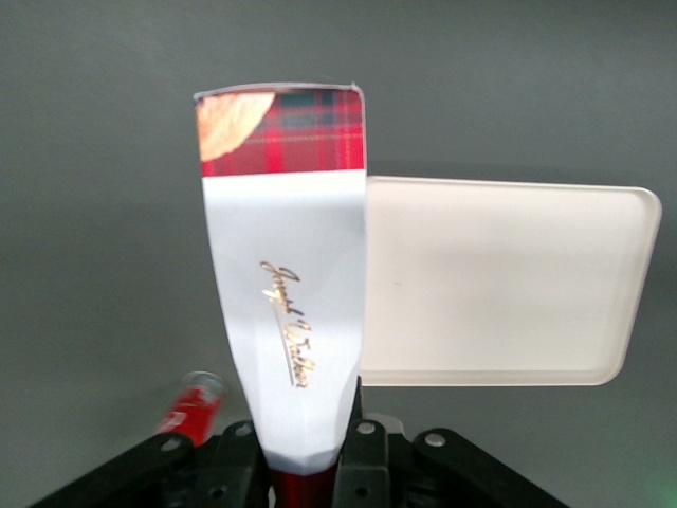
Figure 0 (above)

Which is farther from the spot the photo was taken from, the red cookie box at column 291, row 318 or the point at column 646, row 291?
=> the point at column 646, row 291
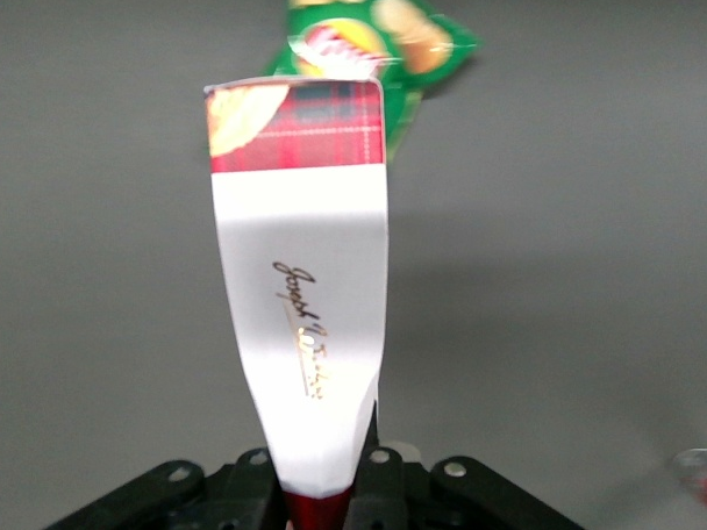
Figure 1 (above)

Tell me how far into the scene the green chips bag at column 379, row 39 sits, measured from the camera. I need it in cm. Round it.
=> 36 cm
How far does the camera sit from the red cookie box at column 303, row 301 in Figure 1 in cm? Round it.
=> 11 cm
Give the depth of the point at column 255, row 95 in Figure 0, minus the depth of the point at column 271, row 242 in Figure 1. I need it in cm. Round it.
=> -2 cm
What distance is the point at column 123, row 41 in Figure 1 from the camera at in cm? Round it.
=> 43 cm
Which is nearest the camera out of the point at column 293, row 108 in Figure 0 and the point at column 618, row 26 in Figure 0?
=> the point at column 293, row 108 in Figure 0
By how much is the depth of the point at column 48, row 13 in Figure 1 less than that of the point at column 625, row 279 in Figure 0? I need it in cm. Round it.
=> 10 cm
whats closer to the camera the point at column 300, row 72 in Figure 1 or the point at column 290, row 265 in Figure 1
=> the point at column 290, row 265 in Figure 1
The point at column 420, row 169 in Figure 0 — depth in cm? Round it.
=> 47 cm
